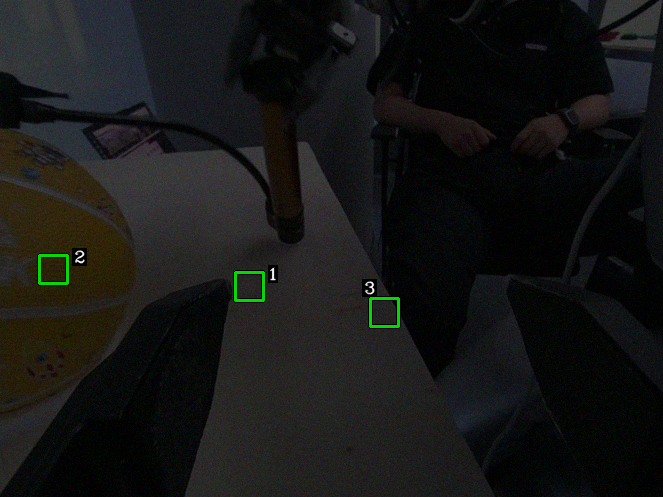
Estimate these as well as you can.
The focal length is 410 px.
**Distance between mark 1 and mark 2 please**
175 mm

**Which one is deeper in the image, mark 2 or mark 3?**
Mark 3

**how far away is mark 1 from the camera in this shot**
365 mm

